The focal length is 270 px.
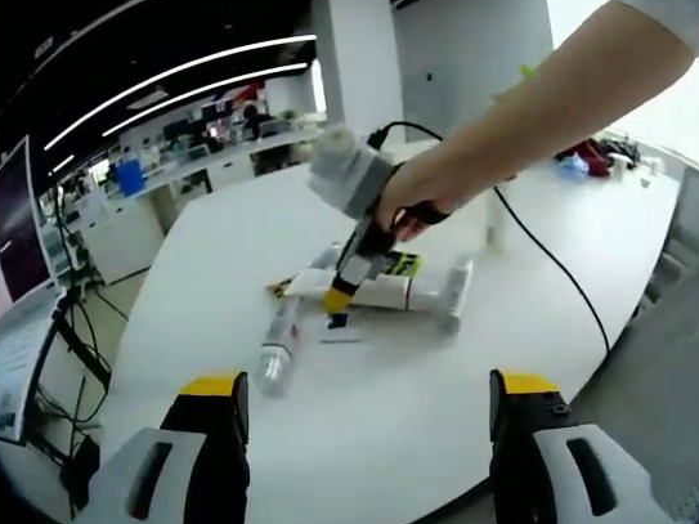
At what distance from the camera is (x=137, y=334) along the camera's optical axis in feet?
1.10

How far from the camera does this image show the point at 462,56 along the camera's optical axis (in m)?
2.10

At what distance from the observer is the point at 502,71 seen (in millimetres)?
1817

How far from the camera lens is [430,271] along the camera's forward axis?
0.37m

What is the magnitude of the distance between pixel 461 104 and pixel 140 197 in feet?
11.29

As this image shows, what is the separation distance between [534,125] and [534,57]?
2.59m

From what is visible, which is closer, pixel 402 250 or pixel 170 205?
pixel 402 250

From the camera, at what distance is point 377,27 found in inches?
79.99

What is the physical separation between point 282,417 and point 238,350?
11.2cm

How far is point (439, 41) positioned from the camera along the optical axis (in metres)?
2.23

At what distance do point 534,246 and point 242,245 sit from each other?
0.55m

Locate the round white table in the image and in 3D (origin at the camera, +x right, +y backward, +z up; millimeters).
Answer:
[438,404], at (77, -208, -127)

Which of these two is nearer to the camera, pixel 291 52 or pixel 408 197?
pixel 408 197

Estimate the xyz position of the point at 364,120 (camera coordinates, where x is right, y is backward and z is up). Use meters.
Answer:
(0.151, -2.601, 1.493)

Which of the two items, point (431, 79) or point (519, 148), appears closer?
point (519, 148)

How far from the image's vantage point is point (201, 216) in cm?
77.0

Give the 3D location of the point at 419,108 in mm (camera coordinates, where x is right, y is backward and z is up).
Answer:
(880, -3039, 1979)

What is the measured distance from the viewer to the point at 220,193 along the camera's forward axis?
0.96 meters
